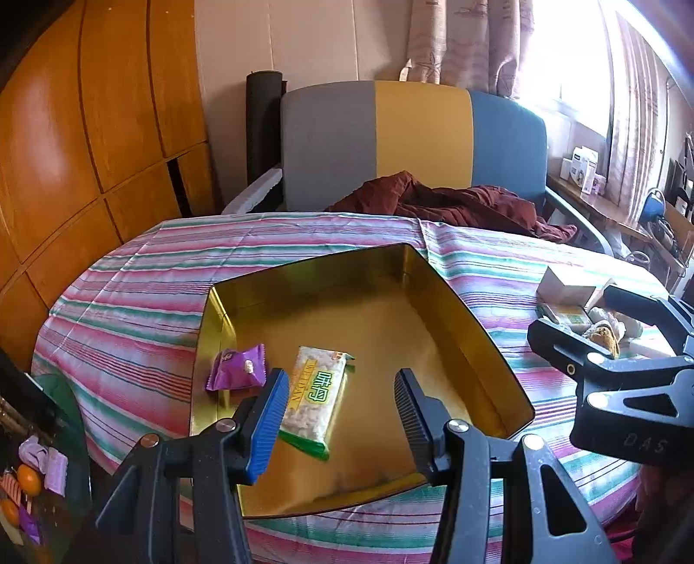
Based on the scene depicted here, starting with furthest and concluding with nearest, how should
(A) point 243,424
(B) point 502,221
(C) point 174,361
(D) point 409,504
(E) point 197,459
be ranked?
(B) point 502,221
(C) point 174,361
(D) point 409,504
(A) point 243,424
(E) point 197,459

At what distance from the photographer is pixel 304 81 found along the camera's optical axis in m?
0.926

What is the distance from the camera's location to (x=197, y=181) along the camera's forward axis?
1078 millimetres

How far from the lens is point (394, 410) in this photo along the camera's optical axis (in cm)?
24.1

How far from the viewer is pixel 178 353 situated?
0.304 meters

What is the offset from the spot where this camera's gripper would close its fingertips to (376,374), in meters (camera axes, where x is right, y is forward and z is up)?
(0.037, 0.141, -0.040)

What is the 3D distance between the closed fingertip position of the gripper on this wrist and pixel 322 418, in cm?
10.9

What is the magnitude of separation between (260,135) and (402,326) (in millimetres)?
1076

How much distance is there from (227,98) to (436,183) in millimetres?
1119

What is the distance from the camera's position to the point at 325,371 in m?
0.248

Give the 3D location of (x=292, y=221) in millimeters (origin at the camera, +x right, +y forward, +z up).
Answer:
(-104, 546, 174)

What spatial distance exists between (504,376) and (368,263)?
22.7 cm

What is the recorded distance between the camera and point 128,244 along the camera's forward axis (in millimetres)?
592

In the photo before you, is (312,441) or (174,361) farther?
(174,361)

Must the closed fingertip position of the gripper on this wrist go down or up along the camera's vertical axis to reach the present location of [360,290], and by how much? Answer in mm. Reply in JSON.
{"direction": "up", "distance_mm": 52}

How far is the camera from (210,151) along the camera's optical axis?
116.3cm

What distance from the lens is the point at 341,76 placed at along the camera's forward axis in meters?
0.899

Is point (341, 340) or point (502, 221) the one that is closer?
point (341, 340)

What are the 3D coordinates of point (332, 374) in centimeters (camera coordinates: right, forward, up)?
(-0.8, 24.6, -6.7)

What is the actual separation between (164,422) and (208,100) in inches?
59.08

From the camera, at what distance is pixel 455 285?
1.235 feet

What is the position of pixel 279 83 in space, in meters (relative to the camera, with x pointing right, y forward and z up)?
(-0.272, 0.873, 0.981)

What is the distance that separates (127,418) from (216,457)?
29.6 centimetres

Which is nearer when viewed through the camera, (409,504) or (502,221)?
(409,504)

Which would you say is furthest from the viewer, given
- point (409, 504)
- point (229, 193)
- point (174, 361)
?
point (229, 193)

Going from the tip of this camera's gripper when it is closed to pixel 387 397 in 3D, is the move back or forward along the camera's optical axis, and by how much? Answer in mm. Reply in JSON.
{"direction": "forward", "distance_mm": 121}

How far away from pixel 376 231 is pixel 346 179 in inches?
22.95
